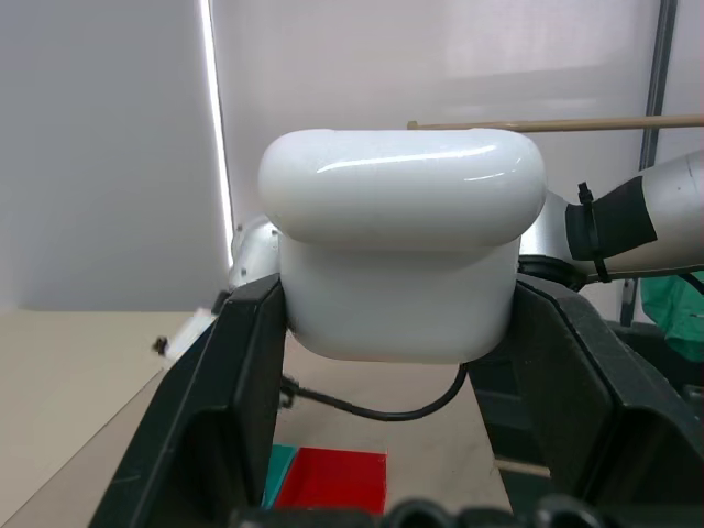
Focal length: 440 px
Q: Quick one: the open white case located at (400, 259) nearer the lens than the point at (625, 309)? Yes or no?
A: yes
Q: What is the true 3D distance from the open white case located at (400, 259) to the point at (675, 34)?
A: 105.7 centimetres or so.
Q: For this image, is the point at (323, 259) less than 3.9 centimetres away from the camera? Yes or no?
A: no
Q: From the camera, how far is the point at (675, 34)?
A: Depth: 81.9 centimetres.
